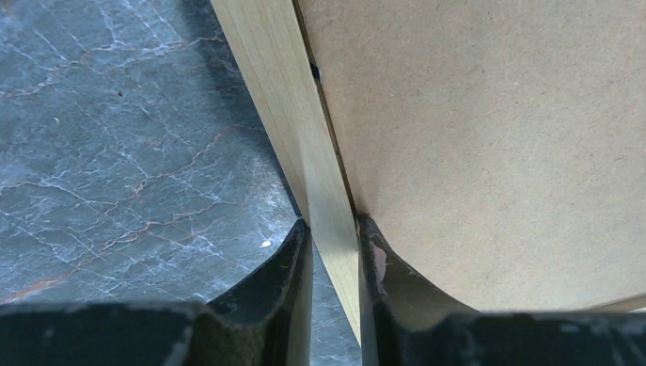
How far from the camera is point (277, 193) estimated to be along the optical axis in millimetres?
141

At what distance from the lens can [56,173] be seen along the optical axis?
12.2 centimetres

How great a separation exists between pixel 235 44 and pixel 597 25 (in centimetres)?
9.4

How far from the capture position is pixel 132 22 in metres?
0.094

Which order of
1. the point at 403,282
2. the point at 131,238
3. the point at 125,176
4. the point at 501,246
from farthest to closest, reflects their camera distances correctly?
the point at 501,246 > the point at 131,238 > the point at 125,176 > the point at 403,282

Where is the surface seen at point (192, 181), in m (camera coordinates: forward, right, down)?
(0.131, -0.042, -0.001)

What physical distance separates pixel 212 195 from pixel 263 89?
4.9 cm

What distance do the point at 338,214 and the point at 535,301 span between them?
0.149 meters

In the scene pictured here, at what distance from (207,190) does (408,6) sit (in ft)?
0.276

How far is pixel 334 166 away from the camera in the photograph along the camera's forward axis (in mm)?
125

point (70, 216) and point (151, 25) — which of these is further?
point (70, 216)

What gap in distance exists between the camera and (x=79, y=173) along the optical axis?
12.3 centimetres

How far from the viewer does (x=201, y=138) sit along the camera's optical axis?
120 millimetres

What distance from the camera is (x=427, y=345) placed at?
0.118 feet

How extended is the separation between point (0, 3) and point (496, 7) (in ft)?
0.364

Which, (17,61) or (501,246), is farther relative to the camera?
(501,246)

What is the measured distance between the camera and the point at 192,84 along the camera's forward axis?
10.7 centimetres

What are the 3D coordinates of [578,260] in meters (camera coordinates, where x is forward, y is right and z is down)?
(0.194, 0.126, 0.038)

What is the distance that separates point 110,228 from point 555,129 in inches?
6.01

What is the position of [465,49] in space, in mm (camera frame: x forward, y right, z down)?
(103, 37, -35)

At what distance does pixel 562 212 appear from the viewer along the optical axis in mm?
162

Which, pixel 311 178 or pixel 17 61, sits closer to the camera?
pixel 17 61

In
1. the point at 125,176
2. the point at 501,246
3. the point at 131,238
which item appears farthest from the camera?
the point at 501,246
